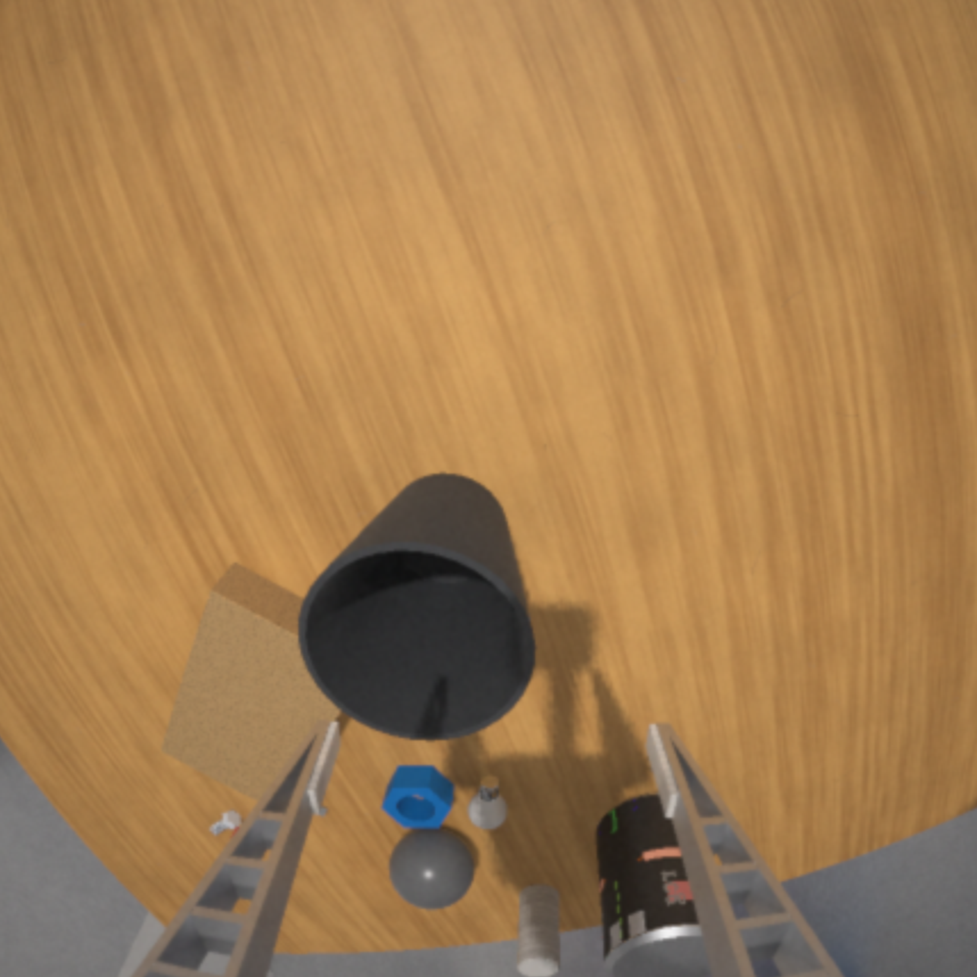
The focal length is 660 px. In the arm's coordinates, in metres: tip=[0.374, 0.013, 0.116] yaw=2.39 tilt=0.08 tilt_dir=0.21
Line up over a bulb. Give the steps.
Bulb: at (488, 805)
Spot straight below the gripper: (515, 438)
Offset right in the picture ≈ -0.012 m
Offset up in the picture ≈ -0.222 m
Picture right, in the arm's axes = (cos(yaw), sin(yaw)) = (cos(2.39), sin(2.39)) = (-0.731, 0.683)
Picture up, in the arm's axes = (-sin(yaw), cos(yaw)) = (-0.683, -0.731)
Move = offset right · picture right + offset up · picture up = -0.012 · (-0.731, 0.683) + (-0.222) · (-0.683, -0.731) = (0.160, 0.154) m
Target = tip + move = (0.374, 0.013) + (0.160, 0.154) = (0.534, 0.167) m
Length of the move = √(0.160² + 0.154²) = 0.222 m
Lined up already (within 0.02 m)? 0.222 ≥ 0.02, so no
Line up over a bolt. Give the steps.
Bolt: at (228, 818)
Spot straight below the gripper: (515, 438)
Offset right in the picture ≈ -0.198 m
Offset up in the picture ≈ -0.276 m
Picture right, in the arm's axes = (cos(yaw), sin(yaw)) = (cos(2.39), sin(2.39)) = (-0.731, 0.683)
Picture up, in the arm's axes = (-sin(yaw), cos(yaw)) = (-0.683, -0.731)
Move = offset right · picture right + offset up · picture up = -0.198 · (-0.731, 0.683) + (-0.276) · (-0.683, -0.731) = (0.333, 0.067) m
Target = tip + move = (0.374, 0.013) + (0.333, 0.067) = (0.707, 0.080) m
Length of the move = √(0.333² + 0.067²) = 0.340 m
Lined up already (within 0.02 m)? 0.340 ≥ 0.02, so no
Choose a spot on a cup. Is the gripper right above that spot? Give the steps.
Cup: at (422, 616)
Spot straight below the gripper: (515, 438)
Offset right in the picture ≈ -0.042 m
Offset up in the picture ≈ -0.078 m
Picture right, in the arm's axes = (cos(yaw), sin(yaw)) = (cos(2.39), sin(2.39)) = (-0.731, 0.683)
Picture up, in the arm's axes = (-sin(yaw), cos(yaw)) = (-0.683, -0.731)
Move = offset right · picture right + offset up · picture up = -0.042 · (-0.731, 0.683) + (-0.078) · (-0.683, -0.731) = (0.084, 0.028) m
Target = tip + move = (0.374, 0.013) + (0.084, 0.028) = (0.458, 0.041) m
Length of the move = √(0.084² + 0.028²) = 0.089 m
Lined up (within 0.02 m)? 0.089 ≥ 0.02, so no
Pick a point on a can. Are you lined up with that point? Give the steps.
Can: at (647, 898)
Spot straight below the gripper: (515, 438)
Offset right in the picture ≈ 0.079 m
Offset up in the picture ≈ -0.230 m
Picture right, in the arm's axes = (cos(yaw), sin(yaw)) = (cos(2.39), sin(2.39)) = (-0.731, 0.683)
Picture up, in the arm's axes = (-sin(yaw), cos(yaw)) = (-0.683, -0.731)
Move = offset right · picture right + offset up · picture up = 0.079 · (-0.731, 0.683) + (-0.230) · (-0.683, -0.731) = (0.099, 0.222) m
Target = tip + move = (0.374, 0.013) + (0.099, 0.222) = (0.473, 0.235) m
Length of the move = √(0.099² + 0.222²) = 0.243 m
Lined up (within 0.02 m)? 0.243 ≥ 0.02, so no
